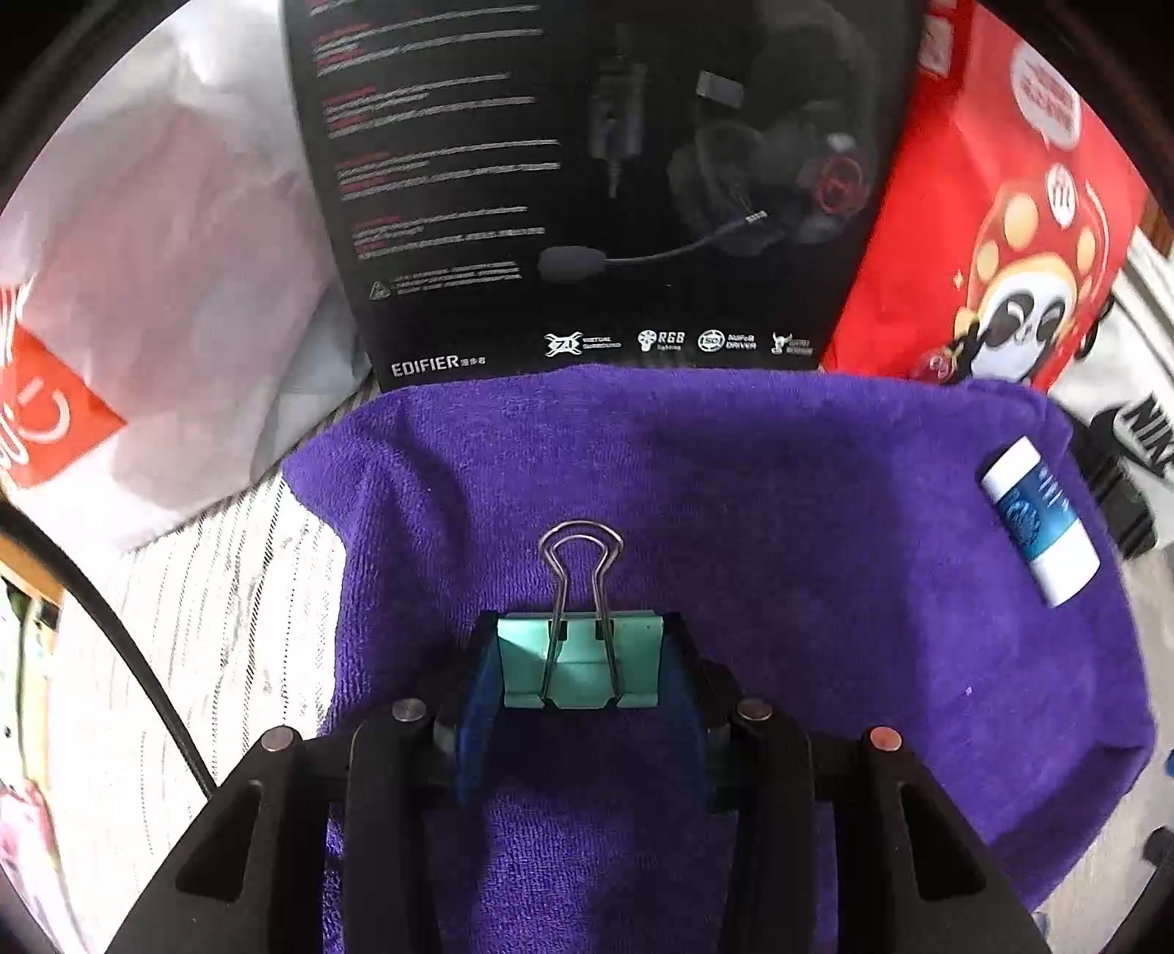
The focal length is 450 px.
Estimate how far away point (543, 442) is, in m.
0.138
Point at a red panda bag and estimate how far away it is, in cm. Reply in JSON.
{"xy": [935, 310], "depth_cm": 13.9}
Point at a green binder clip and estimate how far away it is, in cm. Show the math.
Pixel: (564, 660)
Edge pixels: (510, 614), (657, 614)
Apparent size = 657 - 510 = 147 px
Physical size ≈ 3.7 cm
Depth = focal length * physical size / apparent size = 450 * 3.7 / 147 = 11.3 cm
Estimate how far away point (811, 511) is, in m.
0.147
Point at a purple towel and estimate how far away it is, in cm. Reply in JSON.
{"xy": [817, 525], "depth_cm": 14.5}
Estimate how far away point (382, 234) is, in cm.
11.8
